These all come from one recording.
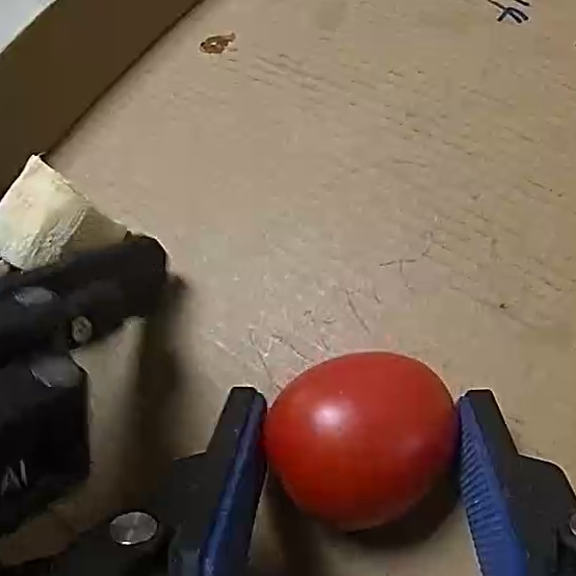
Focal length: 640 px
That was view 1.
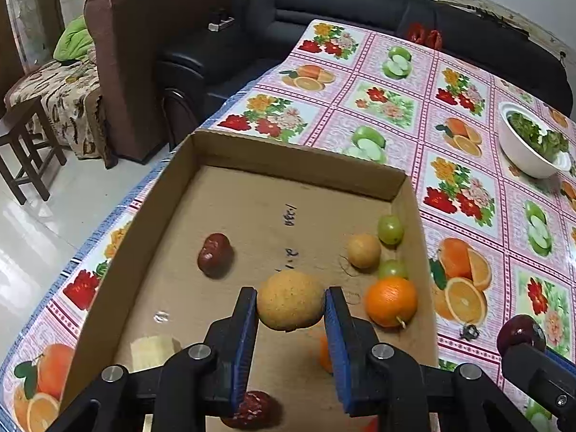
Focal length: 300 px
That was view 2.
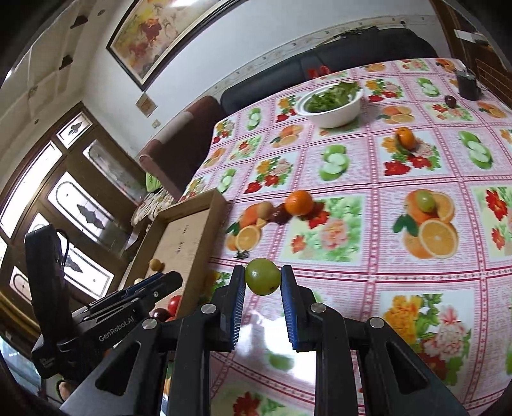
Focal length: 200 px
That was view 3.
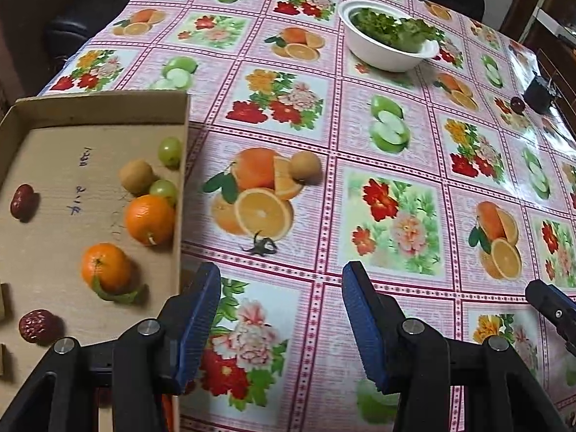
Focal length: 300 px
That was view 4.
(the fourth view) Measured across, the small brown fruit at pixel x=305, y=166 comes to 3 centimetres.
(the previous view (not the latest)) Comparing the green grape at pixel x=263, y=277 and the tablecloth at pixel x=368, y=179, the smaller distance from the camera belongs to the green grape.
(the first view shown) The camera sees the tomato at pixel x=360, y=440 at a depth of 10 centimetres.
